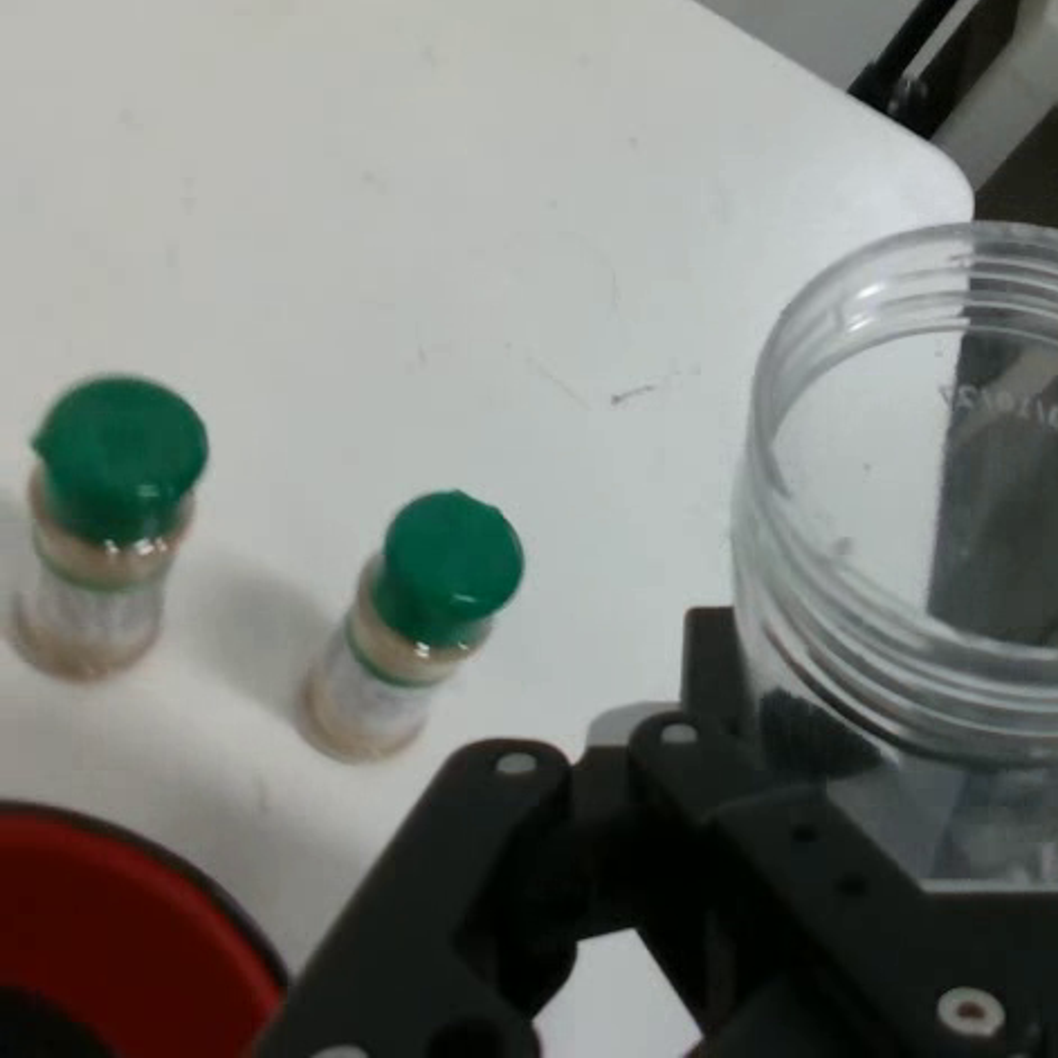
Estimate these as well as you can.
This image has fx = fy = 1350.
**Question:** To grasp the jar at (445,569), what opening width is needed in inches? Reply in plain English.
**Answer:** 1.3 inches wide.

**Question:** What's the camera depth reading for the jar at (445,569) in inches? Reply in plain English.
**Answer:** The depth is 13.3 inches.

